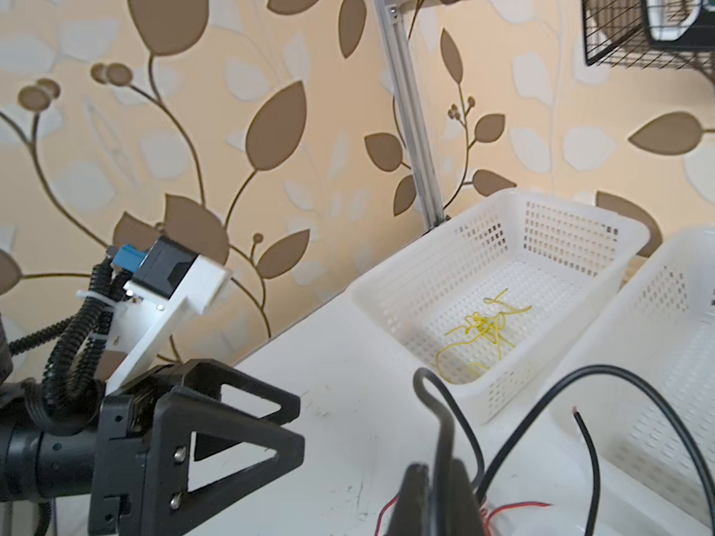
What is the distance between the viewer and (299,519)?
0.473 metres

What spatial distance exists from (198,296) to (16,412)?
3.97 inches

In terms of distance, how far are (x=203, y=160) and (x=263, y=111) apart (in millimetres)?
117

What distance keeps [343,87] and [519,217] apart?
0.377 meters

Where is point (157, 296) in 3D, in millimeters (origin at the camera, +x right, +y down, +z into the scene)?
(-115, 14, 279)

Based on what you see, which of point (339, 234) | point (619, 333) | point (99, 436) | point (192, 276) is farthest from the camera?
point (339, 234)

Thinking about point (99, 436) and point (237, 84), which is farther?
point (237, 84)

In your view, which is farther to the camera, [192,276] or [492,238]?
[492,238]

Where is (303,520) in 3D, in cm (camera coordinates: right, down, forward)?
(-5.1, 24.5, 47.2)

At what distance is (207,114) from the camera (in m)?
0.658

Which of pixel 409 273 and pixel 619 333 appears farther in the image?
pixel 409 273

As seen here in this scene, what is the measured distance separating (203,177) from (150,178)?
67mm

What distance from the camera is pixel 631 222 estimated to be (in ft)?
1.634

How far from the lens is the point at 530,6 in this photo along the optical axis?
0.516 m

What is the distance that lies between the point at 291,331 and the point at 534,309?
39.7cm

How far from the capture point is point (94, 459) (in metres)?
0.262

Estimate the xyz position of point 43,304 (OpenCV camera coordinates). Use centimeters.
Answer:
(-39.7, 4.1, 63.6)

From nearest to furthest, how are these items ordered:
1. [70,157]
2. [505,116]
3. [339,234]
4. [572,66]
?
[572,66], [70,157], [505,116], [339,234]

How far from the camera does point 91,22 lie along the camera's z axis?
566 mm

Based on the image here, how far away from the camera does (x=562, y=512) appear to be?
0.281 meters

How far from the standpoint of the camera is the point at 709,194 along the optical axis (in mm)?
432

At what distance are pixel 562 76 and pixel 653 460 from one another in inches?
17.56

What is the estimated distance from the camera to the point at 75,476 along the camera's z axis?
26.3 centimetres
